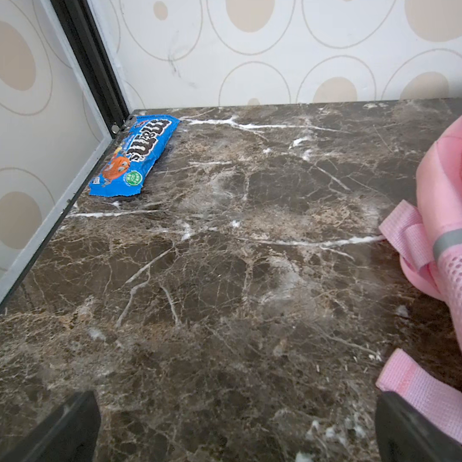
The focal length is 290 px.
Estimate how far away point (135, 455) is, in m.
0.155
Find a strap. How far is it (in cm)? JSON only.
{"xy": [426, 388], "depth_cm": 15.5}
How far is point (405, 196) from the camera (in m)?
0.248
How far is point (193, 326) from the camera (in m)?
0.196
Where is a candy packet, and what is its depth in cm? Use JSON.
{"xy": [134, 156], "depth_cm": 30.1}
